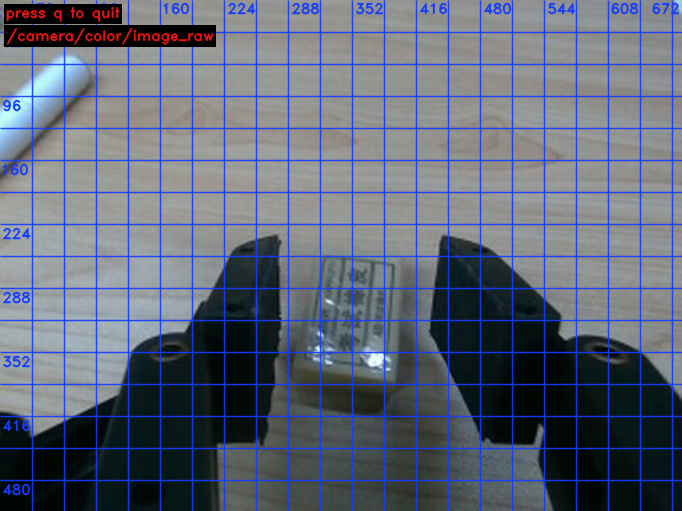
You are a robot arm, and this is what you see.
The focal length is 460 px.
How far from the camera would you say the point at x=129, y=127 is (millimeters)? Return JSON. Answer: {"result_mm": 157}
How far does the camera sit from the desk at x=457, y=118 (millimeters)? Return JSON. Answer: {"result_mm": 164}
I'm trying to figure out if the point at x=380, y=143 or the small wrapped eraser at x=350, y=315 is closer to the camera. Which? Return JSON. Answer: {"result": "small wrapped eraser at x=350, y=315"}
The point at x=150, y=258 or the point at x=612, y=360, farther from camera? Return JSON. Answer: {"result": "point at x=150, y=258"}
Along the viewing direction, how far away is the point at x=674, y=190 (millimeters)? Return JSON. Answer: {"result_mm": 149}
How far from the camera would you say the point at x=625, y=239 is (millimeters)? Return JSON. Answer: {"result_mm": 138}
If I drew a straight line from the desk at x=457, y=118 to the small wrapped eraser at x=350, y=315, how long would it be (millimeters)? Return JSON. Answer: {"result_mm": 93}
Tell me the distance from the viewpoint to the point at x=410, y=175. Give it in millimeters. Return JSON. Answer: {"result_mm": 148}
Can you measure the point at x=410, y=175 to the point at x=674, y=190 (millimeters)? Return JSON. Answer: {"result_mm": 82}
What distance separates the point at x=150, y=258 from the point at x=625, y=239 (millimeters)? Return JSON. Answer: {"result_mm": 136}
